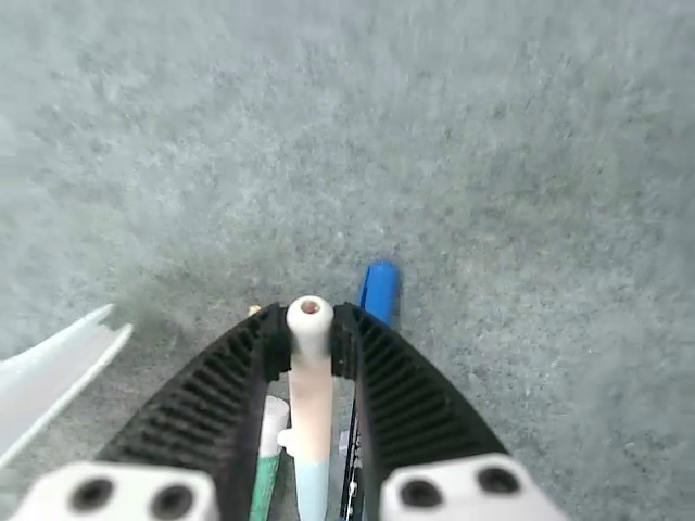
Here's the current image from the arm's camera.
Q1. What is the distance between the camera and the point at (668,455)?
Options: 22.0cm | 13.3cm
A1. 22.0cm

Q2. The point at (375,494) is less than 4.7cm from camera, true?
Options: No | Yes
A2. No

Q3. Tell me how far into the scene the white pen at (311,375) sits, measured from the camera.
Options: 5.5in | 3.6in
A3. 5.5in

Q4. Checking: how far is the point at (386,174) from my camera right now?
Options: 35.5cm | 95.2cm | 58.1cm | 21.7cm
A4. 21.7cm

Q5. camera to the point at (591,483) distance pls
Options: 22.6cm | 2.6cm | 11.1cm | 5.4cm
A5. 22.6cm

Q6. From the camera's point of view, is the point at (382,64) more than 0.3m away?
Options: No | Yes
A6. No

